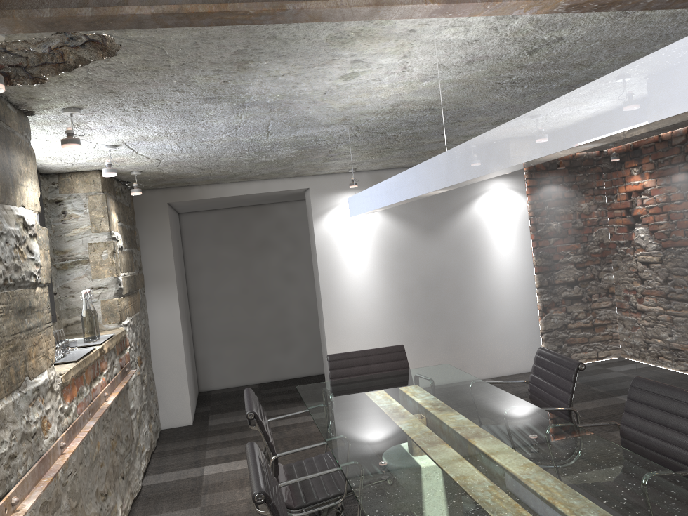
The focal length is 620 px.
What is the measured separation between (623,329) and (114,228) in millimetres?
3935

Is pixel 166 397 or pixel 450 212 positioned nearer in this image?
pixel 166 397

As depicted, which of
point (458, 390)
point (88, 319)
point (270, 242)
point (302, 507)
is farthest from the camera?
point (270, 242)

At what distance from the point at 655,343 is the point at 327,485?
3.03 m

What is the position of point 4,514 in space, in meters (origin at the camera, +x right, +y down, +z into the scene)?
(-0.97, 0.73, 1.79)

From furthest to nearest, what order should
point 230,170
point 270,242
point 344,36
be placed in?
1. point 270,242
2. point 230,170
3. point 344,36

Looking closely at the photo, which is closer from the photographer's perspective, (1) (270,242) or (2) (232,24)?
(2) (232,24)

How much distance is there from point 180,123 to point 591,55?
6.23 ft

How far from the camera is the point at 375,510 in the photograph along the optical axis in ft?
5.87

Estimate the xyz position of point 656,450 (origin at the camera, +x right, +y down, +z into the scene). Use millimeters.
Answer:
(1135, 698, 2255)

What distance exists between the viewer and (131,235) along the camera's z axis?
517 cm

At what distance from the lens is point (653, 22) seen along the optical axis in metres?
2.23

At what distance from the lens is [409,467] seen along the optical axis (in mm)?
2088

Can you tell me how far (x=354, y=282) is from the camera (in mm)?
5908

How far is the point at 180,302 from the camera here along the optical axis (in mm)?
5763

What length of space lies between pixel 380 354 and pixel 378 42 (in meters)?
2.07

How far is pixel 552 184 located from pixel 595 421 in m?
2.23

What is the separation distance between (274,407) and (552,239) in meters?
3.07

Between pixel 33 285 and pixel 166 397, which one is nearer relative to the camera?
pixel 33 285

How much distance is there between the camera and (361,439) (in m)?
2.45

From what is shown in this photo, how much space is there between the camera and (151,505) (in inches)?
151

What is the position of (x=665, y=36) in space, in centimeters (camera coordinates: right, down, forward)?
(125, -86, 242)

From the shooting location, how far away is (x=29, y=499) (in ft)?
6.41
